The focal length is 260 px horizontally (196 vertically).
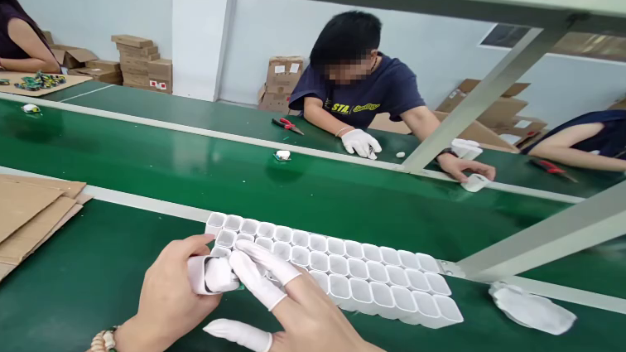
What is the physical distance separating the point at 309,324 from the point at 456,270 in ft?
1.45

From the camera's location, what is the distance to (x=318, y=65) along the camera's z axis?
1045mm

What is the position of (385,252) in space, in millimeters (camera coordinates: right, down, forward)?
(109, 160, 459)

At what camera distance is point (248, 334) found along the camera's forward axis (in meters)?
0.17

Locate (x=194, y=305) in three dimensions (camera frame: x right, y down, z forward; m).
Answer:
(-0.093, 0.142, 0.185)

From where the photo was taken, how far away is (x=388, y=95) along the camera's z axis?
1.15 metres

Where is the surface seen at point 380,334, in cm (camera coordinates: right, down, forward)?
(8.7, 27.0, 35.0)

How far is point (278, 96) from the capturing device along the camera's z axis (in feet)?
9.46

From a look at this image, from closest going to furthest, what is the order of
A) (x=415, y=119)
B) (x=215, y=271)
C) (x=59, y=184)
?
(x=215, y=271) < (x=59, y=184) < (x=415, y=119)

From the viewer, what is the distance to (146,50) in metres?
2.69

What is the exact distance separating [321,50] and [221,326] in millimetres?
1053

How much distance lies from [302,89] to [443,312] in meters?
1.02

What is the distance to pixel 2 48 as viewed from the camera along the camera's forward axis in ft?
2.70

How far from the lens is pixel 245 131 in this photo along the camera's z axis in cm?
85.9

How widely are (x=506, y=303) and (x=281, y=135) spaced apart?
2.391 feet

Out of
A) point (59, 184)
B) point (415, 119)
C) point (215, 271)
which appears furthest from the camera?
point (415, 119)

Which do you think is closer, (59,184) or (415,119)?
(59,184)

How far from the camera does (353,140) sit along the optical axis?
0.93 meters

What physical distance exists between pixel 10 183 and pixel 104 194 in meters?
0.16

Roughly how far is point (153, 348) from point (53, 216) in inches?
13.01

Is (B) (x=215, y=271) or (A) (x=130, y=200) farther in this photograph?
(A) (x=130, y=200)

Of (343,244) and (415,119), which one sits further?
(415,119)

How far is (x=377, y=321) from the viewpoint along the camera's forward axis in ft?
1.23
